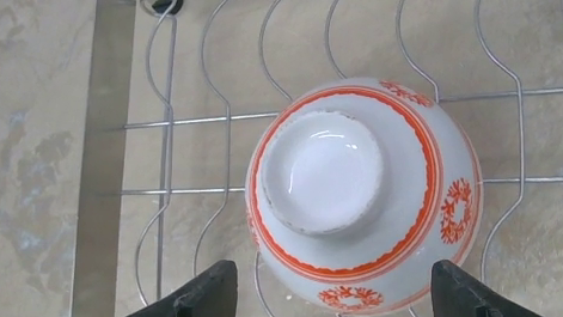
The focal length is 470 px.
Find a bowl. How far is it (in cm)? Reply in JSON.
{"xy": [365, 186], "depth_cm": 16.8}
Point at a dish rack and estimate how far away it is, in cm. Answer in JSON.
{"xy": [561, 41], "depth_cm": 25.7}
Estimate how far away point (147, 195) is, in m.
0.33
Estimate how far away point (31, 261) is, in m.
0.35
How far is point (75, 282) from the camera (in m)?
0.24
